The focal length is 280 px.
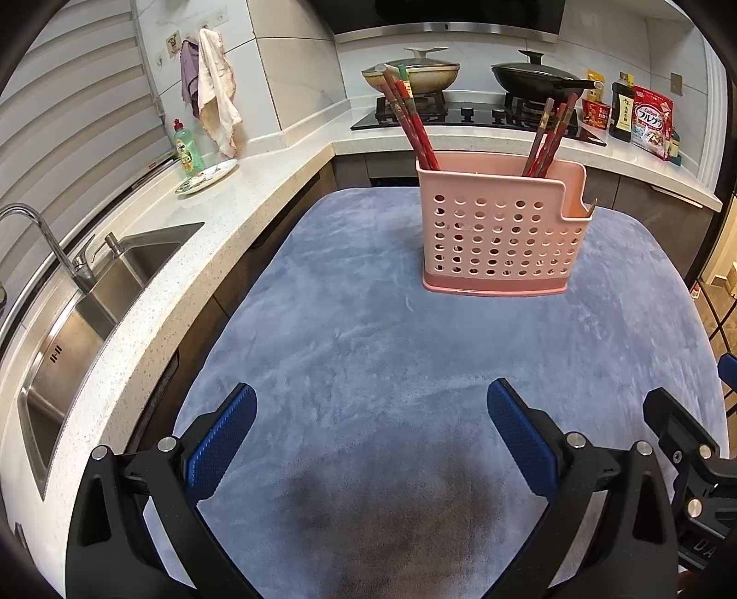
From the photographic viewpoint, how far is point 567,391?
0.21m

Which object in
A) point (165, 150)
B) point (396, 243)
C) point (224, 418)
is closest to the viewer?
point (224, 418)

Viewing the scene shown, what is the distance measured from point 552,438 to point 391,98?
26.8 centimetres

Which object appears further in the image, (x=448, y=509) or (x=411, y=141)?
(x=411, y=141)

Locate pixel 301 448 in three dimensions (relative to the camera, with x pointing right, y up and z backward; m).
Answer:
(-0.060, -0.131, -0.219)

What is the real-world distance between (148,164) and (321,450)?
1.01 m

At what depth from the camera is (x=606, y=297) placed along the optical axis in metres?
0.27

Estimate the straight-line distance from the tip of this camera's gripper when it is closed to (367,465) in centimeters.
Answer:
12.5

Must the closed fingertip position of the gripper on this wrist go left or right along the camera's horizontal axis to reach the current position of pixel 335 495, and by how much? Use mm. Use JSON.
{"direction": "left", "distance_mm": 28}

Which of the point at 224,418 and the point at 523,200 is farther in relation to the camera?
the point at 523,200

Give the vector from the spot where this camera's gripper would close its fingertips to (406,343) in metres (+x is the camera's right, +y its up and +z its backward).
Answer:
(0.037, -0.010, -0.149)

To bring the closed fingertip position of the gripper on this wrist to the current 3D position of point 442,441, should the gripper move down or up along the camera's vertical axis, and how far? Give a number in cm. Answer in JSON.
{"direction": "down", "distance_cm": 8.3}

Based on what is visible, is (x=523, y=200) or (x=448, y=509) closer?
(x=448, y=509)

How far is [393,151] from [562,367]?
619mm

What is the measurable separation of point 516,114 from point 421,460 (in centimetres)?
92.9

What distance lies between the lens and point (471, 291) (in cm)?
30.8

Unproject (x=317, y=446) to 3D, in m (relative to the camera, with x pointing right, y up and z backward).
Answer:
(-0.045, -0.128, -0.219)

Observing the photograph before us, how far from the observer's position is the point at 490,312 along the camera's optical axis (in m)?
0.29

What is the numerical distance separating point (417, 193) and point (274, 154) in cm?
44.2

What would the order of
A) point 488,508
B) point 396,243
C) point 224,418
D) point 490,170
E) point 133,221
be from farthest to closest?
point 133,221 → point 396,243 → point 490,170 → point 488,508 → point 224,418

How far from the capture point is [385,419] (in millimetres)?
230

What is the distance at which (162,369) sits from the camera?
27.4cm

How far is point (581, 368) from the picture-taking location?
0.22m

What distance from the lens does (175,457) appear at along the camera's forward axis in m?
0.06

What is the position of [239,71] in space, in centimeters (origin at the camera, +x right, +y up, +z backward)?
(-35.6, 62.0, -52.4)

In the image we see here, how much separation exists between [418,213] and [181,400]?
451 millimetres

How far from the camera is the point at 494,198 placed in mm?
221
